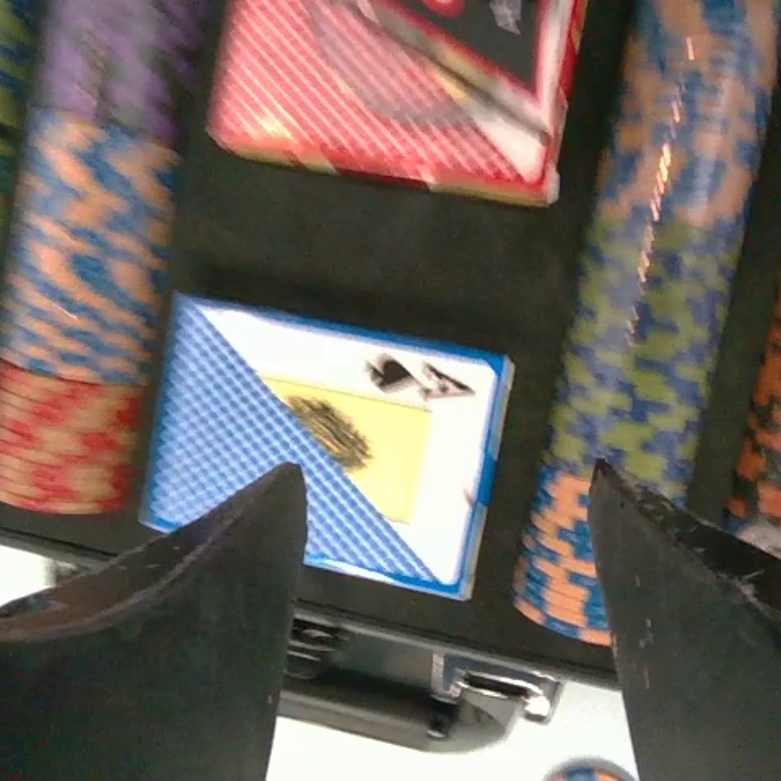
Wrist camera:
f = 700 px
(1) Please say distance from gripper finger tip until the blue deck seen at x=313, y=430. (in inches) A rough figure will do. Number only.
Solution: 2
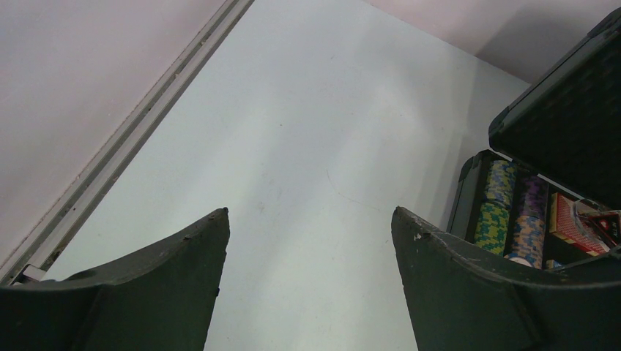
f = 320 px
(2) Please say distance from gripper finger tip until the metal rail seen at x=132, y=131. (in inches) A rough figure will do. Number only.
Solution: 15
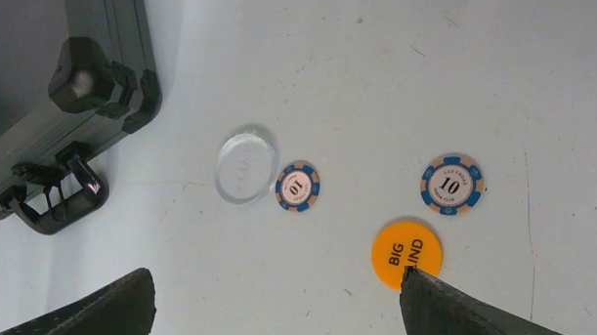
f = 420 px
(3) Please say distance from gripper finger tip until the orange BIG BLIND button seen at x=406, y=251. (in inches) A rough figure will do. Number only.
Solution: 7
